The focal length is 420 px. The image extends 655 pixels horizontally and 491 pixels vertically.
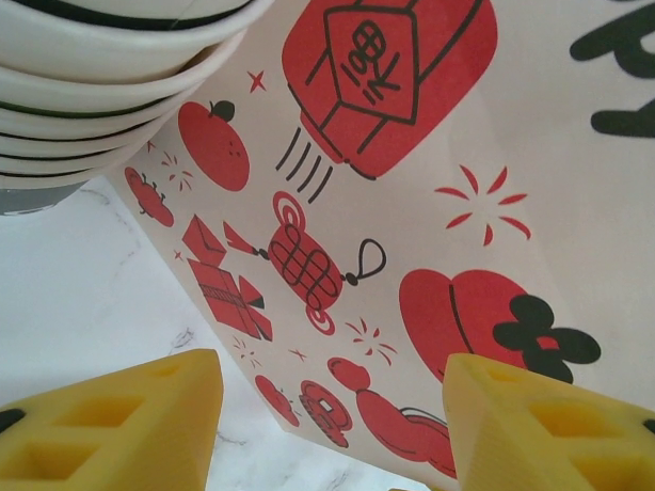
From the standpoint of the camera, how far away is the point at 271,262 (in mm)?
177

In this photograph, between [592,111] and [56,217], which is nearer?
[592,111]

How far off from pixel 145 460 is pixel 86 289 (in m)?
0.19

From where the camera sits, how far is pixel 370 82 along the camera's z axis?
0.10 m

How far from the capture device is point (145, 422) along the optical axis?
62mm

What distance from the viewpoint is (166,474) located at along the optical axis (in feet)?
0.22

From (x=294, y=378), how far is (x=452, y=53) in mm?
185

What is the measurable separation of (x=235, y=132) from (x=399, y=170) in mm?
68

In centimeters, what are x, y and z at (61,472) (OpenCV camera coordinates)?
(-3.9, 3.3, 6.1)

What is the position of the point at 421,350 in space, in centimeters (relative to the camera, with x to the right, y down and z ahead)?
(3.2, 3.6, 14.3)

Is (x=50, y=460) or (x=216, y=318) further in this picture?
(x=216, y=318)

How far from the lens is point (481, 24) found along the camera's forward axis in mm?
81

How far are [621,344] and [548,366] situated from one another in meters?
0.02

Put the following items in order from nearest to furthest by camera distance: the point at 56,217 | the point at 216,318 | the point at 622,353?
the point at 622,353, the point at 56,217, the point at 216,318

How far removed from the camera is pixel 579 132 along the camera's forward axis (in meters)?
0.08

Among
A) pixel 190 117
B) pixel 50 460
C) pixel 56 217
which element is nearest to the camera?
pixel 50 460

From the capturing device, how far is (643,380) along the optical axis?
0.317 ft

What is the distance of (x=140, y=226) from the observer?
248 mm

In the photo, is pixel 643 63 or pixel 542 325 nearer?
pixel 643 63

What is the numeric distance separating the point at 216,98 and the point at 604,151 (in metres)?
0.12

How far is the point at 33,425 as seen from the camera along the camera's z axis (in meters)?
0.06

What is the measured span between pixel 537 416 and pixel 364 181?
74mm

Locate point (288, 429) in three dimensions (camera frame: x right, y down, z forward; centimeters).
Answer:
(-2.6, 12.3, 27.8)
